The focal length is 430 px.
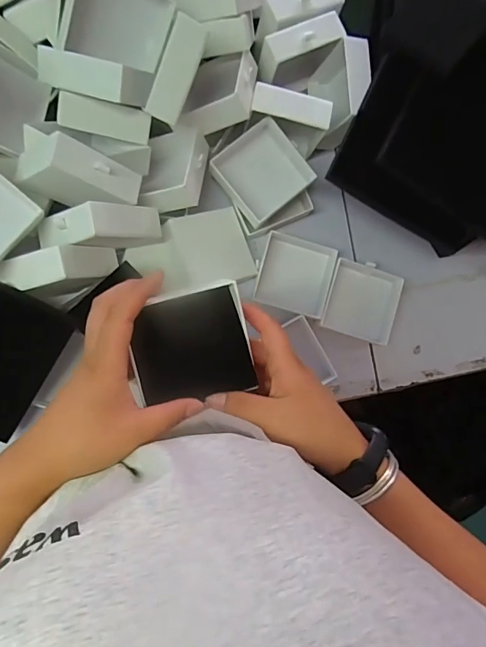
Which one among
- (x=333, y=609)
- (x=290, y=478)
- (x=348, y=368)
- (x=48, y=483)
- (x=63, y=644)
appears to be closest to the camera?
(x=63, y=644)

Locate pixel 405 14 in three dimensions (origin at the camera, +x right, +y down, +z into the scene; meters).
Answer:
(0.173, -0.330, 0.458)

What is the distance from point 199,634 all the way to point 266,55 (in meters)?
0.521

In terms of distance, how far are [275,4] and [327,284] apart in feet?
1.025

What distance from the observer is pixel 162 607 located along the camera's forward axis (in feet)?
0.554

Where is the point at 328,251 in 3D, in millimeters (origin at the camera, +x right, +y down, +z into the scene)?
(105, -89, 532)

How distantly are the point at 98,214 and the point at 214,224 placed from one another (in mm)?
144

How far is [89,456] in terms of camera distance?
10.75 inches

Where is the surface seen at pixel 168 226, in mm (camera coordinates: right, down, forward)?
(-82, -108, 476)

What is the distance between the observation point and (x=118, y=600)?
16.7 centimetres

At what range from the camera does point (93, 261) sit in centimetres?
44.7

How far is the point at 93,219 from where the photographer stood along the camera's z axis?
391 millimetres

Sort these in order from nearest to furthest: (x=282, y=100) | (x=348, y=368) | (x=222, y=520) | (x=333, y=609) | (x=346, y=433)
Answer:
(x=333, y=609)
(x=222, y=520)
(x=346, y=433)
(x=282, y=100)
(x=348, y=368)

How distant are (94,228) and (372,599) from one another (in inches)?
13.74

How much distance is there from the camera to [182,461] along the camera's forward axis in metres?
0.240

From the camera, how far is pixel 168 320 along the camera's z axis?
476 millimetres

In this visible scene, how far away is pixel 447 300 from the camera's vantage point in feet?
1.895

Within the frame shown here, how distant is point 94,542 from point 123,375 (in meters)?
0.116

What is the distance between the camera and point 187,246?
486 mm

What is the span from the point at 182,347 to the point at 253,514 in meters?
0.288

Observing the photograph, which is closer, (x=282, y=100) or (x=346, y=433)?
(x=346, y=433)

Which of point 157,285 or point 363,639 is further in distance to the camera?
point 157,285

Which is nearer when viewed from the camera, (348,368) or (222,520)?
(222,520)
